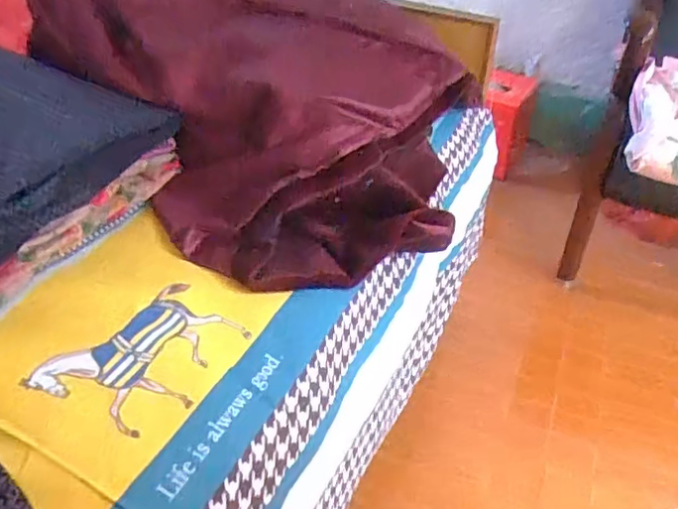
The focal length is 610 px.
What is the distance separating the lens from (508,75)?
1.696m

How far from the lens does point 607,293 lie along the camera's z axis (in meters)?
1.447

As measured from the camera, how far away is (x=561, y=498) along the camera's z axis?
3.409 ft

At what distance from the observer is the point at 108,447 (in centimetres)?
53.6

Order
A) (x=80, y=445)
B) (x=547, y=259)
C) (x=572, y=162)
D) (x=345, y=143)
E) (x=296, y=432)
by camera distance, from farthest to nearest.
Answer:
(x=572, y=162)
(x=547, y=259)
(x=345, y=143)
(x=296, y=432)
(x=80, y=445)

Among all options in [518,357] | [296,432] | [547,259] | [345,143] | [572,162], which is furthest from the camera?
[572,162]

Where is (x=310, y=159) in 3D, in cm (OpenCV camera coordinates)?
(-3.2, -11.2, 71.3)

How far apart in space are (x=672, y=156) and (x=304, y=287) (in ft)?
2.518

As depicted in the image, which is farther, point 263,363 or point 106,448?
point 263,363

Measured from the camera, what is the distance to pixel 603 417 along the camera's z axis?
1.169m

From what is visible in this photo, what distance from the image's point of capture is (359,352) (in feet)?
2.342

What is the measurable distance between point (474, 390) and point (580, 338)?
0.308m

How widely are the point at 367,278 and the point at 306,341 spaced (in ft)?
0.397

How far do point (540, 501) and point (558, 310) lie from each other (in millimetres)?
500

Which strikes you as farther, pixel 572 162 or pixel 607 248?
pixel 572 162

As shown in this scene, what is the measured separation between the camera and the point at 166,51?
0.810 metres

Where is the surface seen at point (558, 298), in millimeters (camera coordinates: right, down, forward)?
(534, 106, 1430)

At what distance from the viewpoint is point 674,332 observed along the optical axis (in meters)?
1.340

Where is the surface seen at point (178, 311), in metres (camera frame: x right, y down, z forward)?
(-0.160, 0.057, 0.637)

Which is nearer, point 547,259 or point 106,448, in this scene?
point 106,448

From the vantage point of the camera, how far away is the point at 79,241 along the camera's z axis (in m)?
0.694

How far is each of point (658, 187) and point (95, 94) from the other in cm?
93.4

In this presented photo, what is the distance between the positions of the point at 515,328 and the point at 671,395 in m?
0.341
